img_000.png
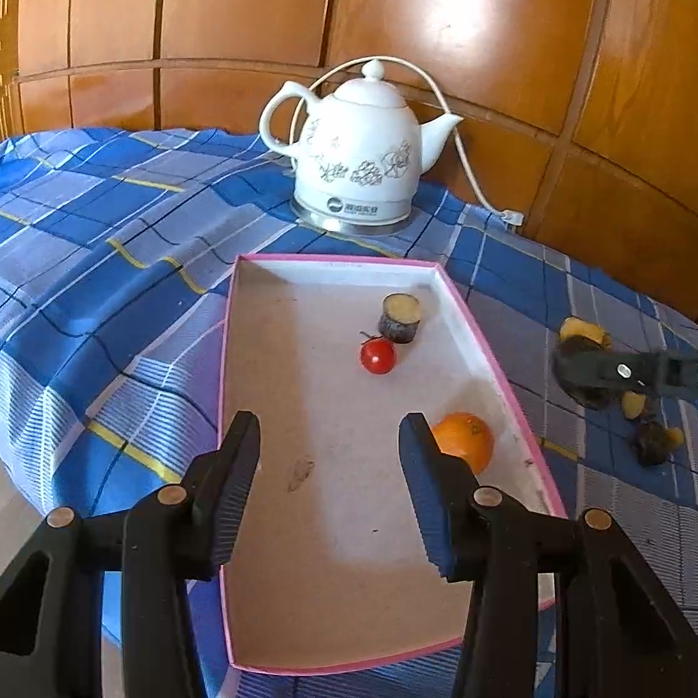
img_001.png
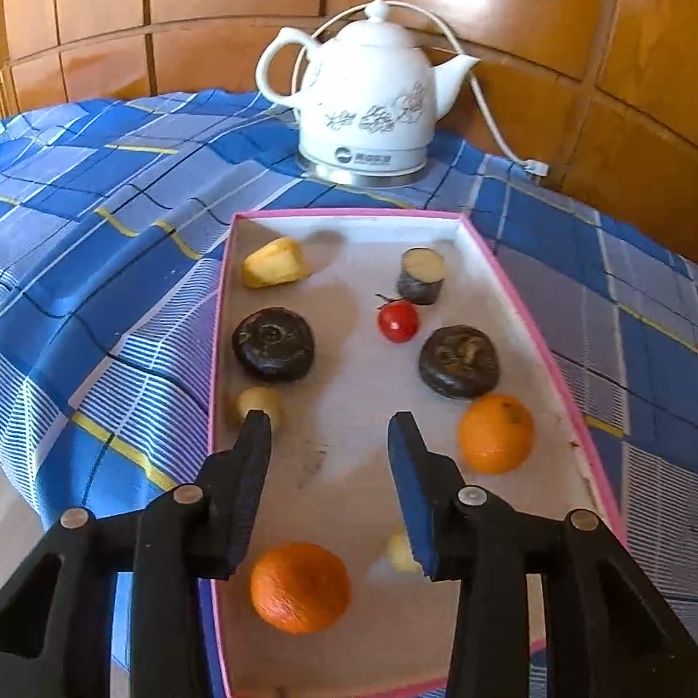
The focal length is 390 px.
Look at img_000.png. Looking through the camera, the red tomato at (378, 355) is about 265 mm away.
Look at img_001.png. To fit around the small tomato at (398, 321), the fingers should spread 26 mm.
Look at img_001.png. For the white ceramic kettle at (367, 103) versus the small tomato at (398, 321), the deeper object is the white ceramic kettle.
